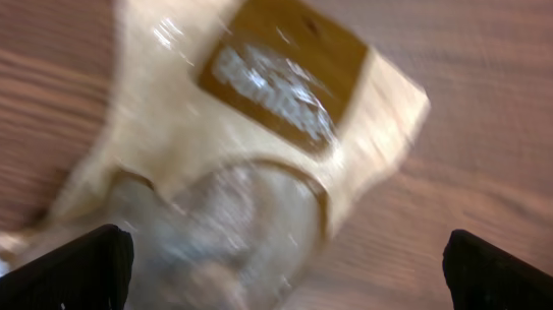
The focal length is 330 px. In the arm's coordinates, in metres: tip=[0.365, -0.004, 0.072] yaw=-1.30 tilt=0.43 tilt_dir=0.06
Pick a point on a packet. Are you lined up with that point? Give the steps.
Packet: pixel (267, 113)
Spot straight below the gripper: (271, 200)
Error right in the image ~ -0.003 m
Error up in the image ~ 0.038 m
Image right, in the arm's axes = (cos(yaw), sin(yaw)) = (cos(-1.30), sin(-1.30)) = (0.267, -0.964)
Image up, in the arm's axes = (-sin(yaw), cos(yaw)) = (0.964, 0.267)
Move = error right * image right + error up * image up = -0.003 * (0.267, -0.964) + 0.038 * (0.964, 0.267) = (0.036, 0.013) m
Target = tip + move = (0.365, -0.004) + (0.036, 0.013) = (0.401, 0.009) m
Length of the move = sqrt(0.036**2 + 0.013**2) = 0.038 m
Lined up (within 0.02 m)? 0.038 >= 0.02, so no
